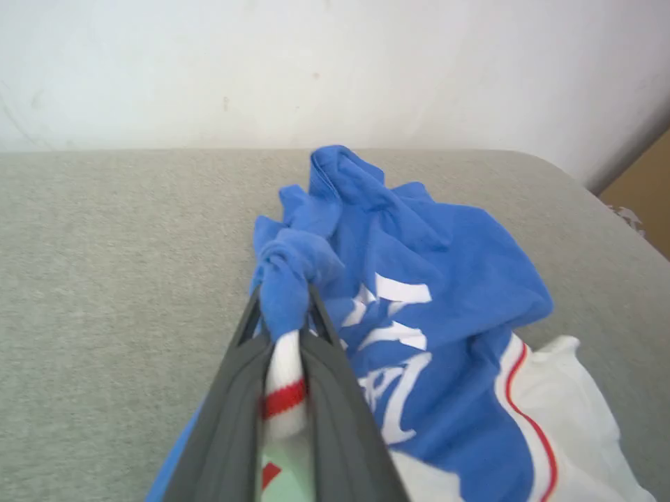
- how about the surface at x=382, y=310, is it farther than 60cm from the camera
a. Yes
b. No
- b
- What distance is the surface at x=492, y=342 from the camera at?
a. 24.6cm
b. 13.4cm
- a
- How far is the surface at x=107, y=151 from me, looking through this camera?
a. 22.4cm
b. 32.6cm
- b
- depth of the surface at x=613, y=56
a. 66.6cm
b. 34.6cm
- a
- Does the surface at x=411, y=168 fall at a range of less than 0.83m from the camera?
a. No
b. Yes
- b
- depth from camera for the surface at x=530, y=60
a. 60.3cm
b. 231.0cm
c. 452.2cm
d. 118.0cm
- a
